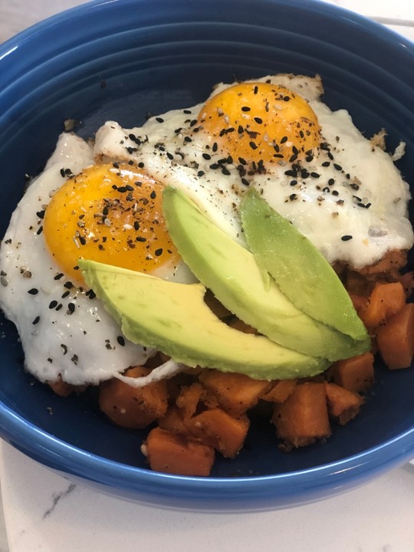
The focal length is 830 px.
> Any idea how wide the avocado slice at pixel [189, 326] is?
The physical width of the avocado slice at pixel [189, 326] comes out to 2.5 cm.
> How wide does the egg yolk at pixel [108, 222] measure?
For the egg yolk at pixel [108, 222], the width is 4.4 cm.
> What's the biggest dimension of the avocado slice at pixel [189, 326]?
The true length of the avocado slice at pixel [189, 326], not its pixel size, is 8.2 cm.
